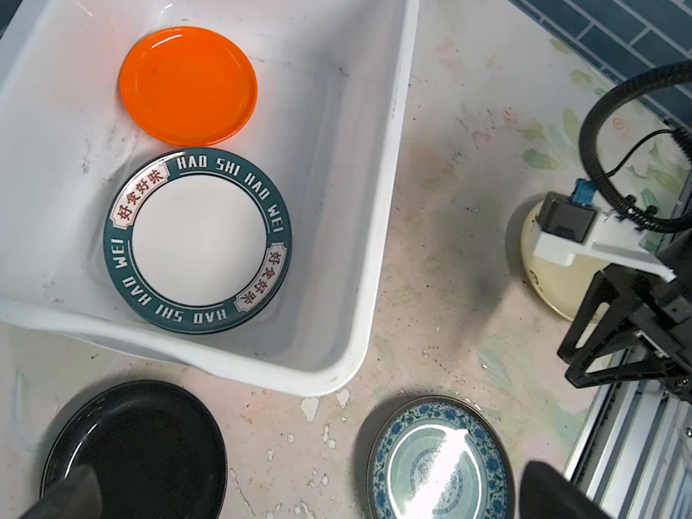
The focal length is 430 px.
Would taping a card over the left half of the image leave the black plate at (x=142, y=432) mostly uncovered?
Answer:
no
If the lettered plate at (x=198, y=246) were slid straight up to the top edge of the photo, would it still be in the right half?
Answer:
no
